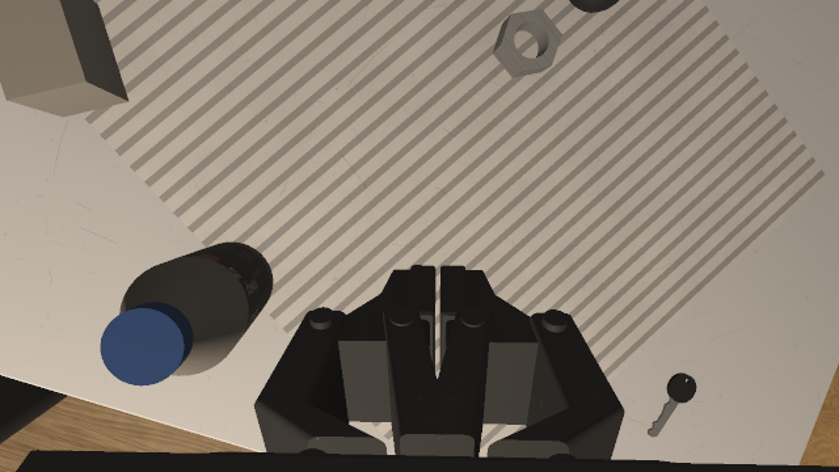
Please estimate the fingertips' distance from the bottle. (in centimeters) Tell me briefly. About 14 cm from the bottle.
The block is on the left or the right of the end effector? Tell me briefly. That's left.
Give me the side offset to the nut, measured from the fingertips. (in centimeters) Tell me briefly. Should be 7 cm to the right.
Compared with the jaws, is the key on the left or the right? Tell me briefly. Pretty sure it's right.
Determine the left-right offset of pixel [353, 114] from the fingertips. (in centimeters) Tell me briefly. Should be 6 cm to the left.
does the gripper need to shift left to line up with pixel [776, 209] no
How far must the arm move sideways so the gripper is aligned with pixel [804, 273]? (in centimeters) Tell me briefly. About 30 cm to the right, I think.
